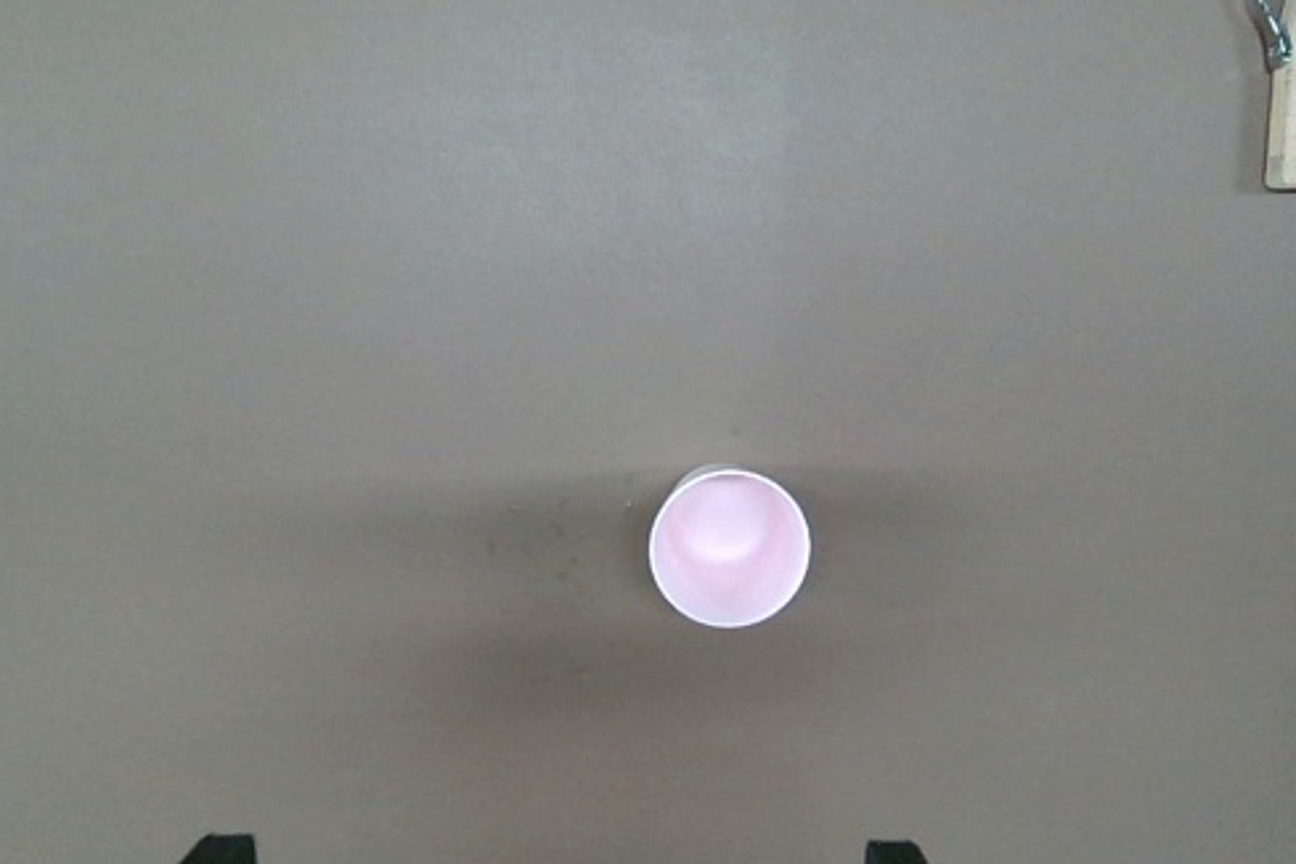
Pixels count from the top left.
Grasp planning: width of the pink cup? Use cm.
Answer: Around 8.4 cm across.
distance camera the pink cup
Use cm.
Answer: 56.1 cm, roughly.
